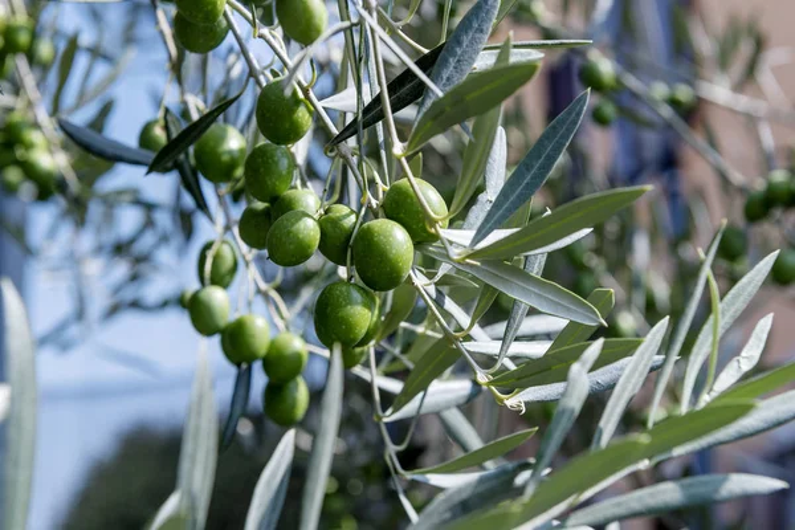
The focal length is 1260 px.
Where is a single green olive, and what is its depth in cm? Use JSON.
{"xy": [383, 253], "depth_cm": 33.4}
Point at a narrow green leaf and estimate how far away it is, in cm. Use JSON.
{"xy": [684, 326], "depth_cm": 34.8}
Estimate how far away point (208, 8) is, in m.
0.353
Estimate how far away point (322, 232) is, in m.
0.358
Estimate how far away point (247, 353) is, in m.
0.433
